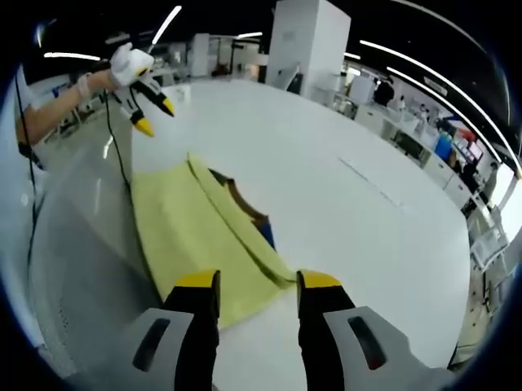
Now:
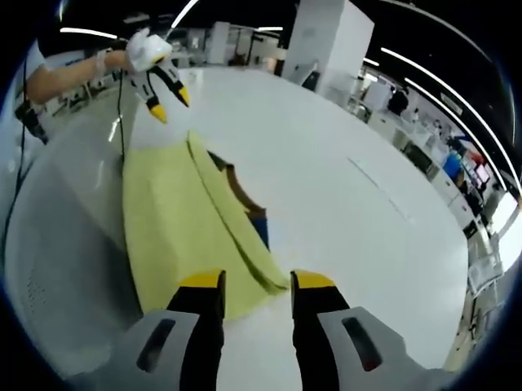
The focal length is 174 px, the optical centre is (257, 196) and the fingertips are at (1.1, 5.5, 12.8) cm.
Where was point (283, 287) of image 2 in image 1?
[293, 281]
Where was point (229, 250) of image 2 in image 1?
[242, 256]
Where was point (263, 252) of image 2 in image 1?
[272, 254]
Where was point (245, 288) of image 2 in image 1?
[258, 288]
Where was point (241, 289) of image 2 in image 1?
[256, 288]
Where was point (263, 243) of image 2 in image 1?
[270, 247]
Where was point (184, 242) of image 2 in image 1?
[201, 254]
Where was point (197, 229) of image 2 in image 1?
[211, 241]
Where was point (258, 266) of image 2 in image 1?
[269, 266]
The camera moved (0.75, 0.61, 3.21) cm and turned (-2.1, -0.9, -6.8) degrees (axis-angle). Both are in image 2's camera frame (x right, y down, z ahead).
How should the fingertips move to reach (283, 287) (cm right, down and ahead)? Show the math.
In image 1: (293, 281)
Lens distortion: too large to triangulate
Estimated depth ≈ 18.7 cm
Right of the camera ≈ 3.1 cm
Down from the camera ≈ 10.9 cm
Offset = (right, down, depth) − fingertips = (3.1, 10.9, 18.7) − (1.1, 5.5, 12.8) = (2.0, 5.4, 5.9) cm
Would closing now pinch that exact spot? no
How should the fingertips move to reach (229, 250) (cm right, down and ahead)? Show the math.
In image 1: (242, 256)
Lens distortion: small
Without the rotation = (242, 256) rotated by (2.1, 0.9, 6.8) degrees = (238, 247)
Parallax in x = 238 − 229 = 9 px, too small to triangulate
Estimated depth ≈ 21.5 cm
Right of the camera ≈ -3.7 cm
Down from the camera ≈ 7.0 cm
Offset = (right, down, depth) − fingertips = (-3.7, 7.0, 21.5) − (1.1, 5.5, 12.8) = (-4.8, 1.5, 8.7) cm
Would closing now pinch that exact spot? no
